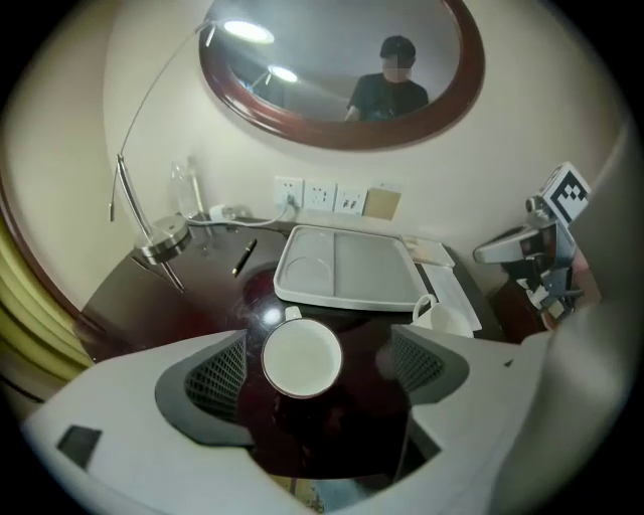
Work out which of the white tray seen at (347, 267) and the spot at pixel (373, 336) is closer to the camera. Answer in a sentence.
Comparing the white tray seen at (347, 267) with the spot at pixel (373, 336), the nearer to the camera is the spot at pixel (373, 336).
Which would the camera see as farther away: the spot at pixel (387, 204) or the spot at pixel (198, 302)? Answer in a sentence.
In terms of distance to the camera, between the spot at pixel (387, 204) and the spot at pixel (198, 302) the larger belongs to the spot at pixel (387, 204).
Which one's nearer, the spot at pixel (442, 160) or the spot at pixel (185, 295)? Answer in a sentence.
The nearer to the camera, of the spot at pixel (442, 160) and the spot at pixel (185, 295), is the spot at pixel (185, 295).
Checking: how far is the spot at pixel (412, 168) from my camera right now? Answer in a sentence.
The spot at pixel (412, 168) lies at roughly 36.4 cm from the camera.
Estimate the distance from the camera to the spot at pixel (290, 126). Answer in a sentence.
The camera sees the spot at pixel (290, 126) at a depth of 30.7 cm.
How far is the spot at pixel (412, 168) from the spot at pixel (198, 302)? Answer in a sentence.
The distance separating the spot at pixel (412, 168) and the spot at pixel (198, 302) is roughly 61.7 cm.
